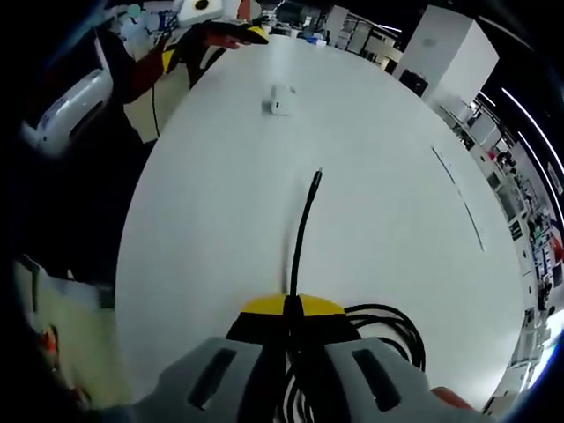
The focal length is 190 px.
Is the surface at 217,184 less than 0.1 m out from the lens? no
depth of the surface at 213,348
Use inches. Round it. 2
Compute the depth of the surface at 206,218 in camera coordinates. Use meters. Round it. 0.14
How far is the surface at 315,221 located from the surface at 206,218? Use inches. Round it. 4
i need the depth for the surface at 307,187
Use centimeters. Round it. 19
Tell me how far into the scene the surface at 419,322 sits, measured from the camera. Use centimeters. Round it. 13
